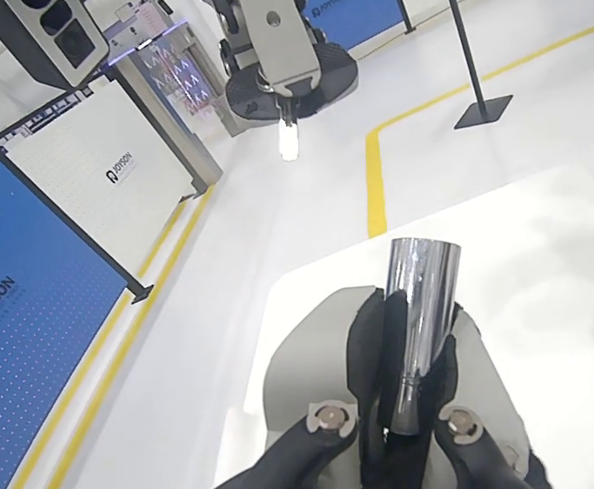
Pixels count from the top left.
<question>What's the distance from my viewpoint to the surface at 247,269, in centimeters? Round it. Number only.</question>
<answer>248</answer>
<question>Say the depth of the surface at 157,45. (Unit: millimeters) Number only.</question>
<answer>4680</answer>
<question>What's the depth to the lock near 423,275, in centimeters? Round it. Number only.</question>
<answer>10</answer>
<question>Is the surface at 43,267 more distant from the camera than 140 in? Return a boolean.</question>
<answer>false</answer>
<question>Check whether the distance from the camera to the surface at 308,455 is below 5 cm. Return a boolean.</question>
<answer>false</answer>
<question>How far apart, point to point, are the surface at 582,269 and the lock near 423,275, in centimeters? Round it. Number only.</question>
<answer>49</answer>
